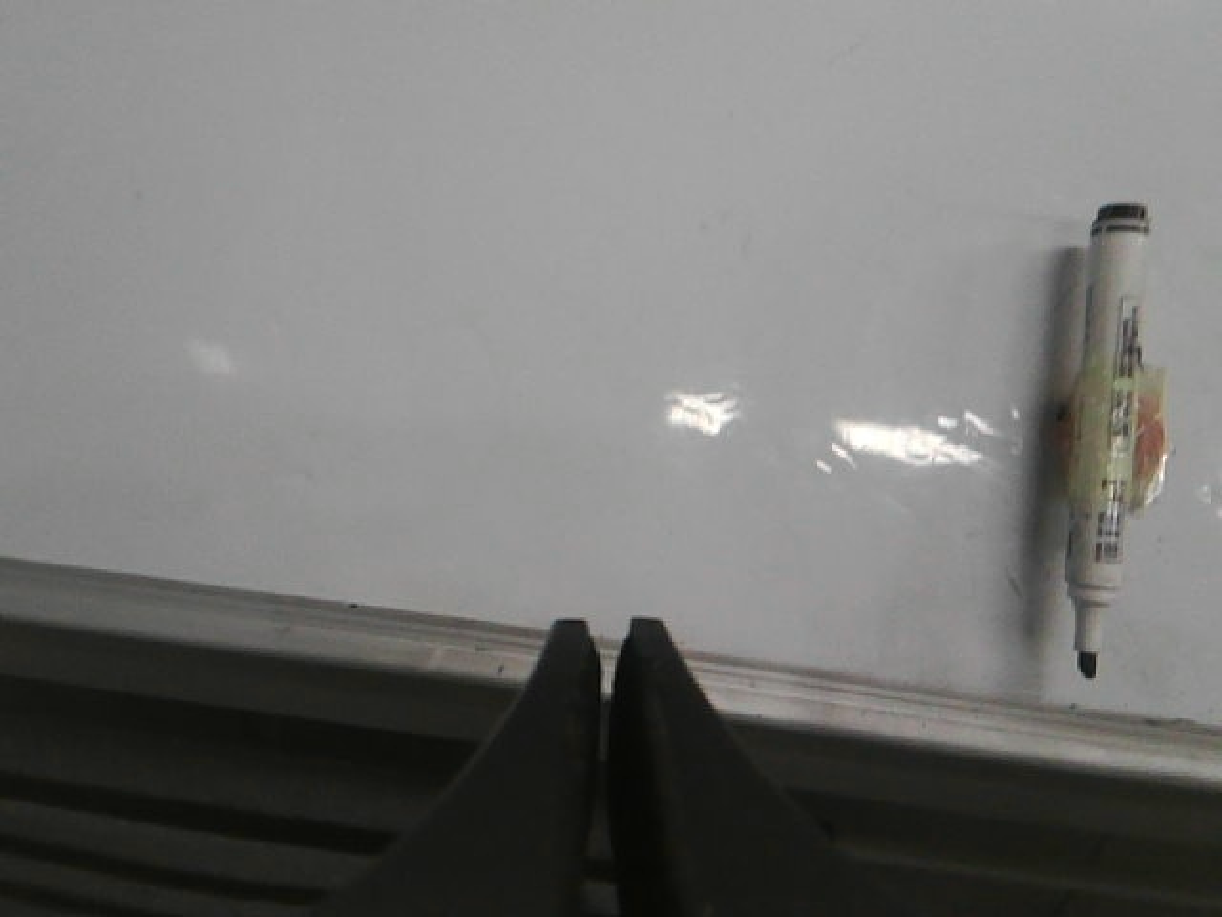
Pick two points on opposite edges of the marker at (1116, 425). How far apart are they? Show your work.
Physical size ≈ 11.5 cm
Endpoints: (1108, 605), (1128, 203)
Apparent size = √((1128 - 1108)² + (605 - 203)²) = 402 px
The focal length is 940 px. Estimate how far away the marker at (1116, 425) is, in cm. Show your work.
Depth = focal length × physical size / apparent size = 940 × 11.5 / 402 = 26.9 cm
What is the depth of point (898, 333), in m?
0.29
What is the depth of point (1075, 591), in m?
0.27
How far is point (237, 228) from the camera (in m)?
0.30
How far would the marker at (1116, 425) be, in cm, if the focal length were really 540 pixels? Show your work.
Depth = focal length × physical size / apparent size = 540 × 11.5 / 402 = 15.4 cm
